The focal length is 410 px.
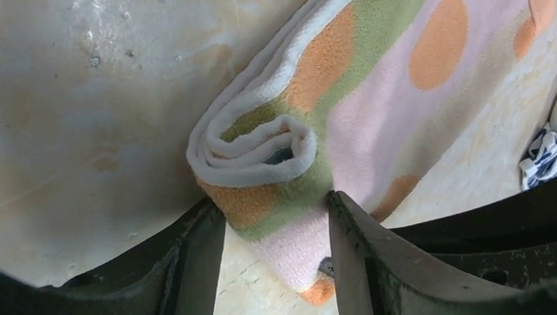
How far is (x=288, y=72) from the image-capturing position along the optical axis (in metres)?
0.133

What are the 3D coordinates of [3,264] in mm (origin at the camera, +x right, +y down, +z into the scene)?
(-71, 28, 105)

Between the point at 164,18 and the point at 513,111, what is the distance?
371 millimetres

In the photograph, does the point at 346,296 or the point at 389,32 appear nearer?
the point at 346,296

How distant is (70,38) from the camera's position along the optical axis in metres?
0.095

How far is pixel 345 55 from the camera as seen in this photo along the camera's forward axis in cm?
15.0

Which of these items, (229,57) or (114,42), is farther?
(229,57)

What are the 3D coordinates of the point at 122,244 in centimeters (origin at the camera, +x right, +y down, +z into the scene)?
(-4.9, 2.8, 13.0)

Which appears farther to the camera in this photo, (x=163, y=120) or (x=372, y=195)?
(x=372, y=195)

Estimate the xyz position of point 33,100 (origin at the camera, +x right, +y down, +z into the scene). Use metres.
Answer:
(-0.057, -0.013, 0.095)

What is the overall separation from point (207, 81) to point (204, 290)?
0.203 feet

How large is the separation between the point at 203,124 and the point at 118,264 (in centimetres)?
5.8

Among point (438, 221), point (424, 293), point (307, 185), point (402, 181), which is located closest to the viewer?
point (424, 293)

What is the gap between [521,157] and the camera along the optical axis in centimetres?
48.4

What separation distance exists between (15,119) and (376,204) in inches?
6.62

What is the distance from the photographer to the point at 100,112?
107 millimetres

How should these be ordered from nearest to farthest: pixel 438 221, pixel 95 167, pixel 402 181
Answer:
pixel 95 167, pixel 438 221, pixel 402 181

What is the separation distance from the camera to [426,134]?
0.722 ft

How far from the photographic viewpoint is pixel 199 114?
0.131 m

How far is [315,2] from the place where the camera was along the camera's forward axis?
143 mm

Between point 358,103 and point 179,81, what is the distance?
77 millimetres

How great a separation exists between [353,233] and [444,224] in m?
0.097

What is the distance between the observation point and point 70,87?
10.0cm
